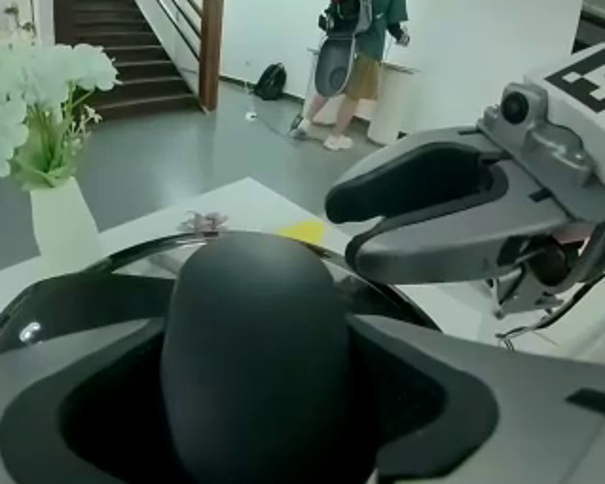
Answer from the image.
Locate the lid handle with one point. (256, 361)
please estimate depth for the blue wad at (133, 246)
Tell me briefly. I can't tell, because I don't see any blue wad.
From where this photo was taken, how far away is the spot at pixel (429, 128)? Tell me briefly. The range from the camera to the spot at pixel (429, 128) is 269.7 centimetres.
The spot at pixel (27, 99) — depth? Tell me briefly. Measured from the camera, the spot at pixel (27, 99) is 12.1 centimetres away.
